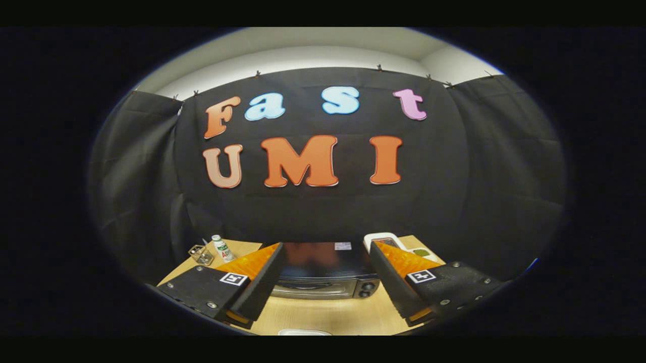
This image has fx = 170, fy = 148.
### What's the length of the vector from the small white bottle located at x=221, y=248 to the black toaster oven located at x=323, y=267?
47.1 centimetres.

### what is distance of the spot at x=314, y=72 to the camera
71.7 centimetres.

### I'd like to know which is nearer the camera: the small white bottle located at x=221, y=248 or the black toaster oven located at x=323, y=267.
The black toaster oven.

